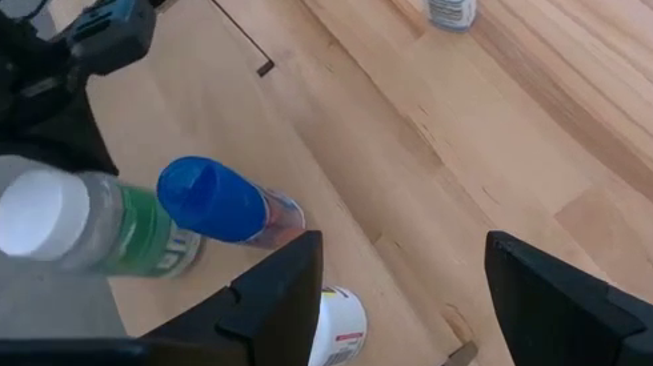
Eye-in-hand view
Q1. How far should you strafe to line up with the white cap seen at (44, 202)?
(a) right 8 inches
(b) left 8 inches
A1. (b)

Q2. What's the distance from my viewpoint to the white cap seen at (44, 202)?
(a) 49 inches
(b) 16 inches
(c) 10 inches
(d) 28 inches
A2. (c)

